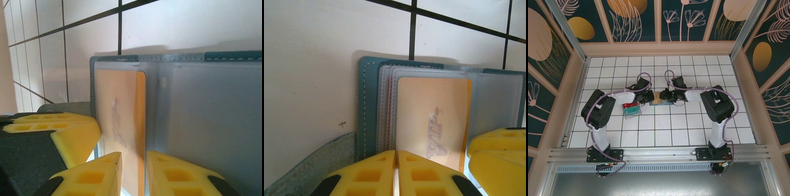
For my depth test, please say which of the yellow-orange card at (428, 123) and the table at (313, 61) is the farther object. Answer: the yellow-orange card
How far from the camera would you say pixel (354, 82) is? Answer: 8.8 cm
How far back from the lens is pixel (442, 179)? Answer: 6.1 cm
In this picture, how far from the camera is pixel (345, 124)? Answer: 8.8 cm
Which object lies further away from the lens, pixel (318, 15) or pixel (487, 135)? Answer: pixel (487, 135)
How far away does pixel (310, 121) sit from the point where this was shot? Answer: 8.0 cm
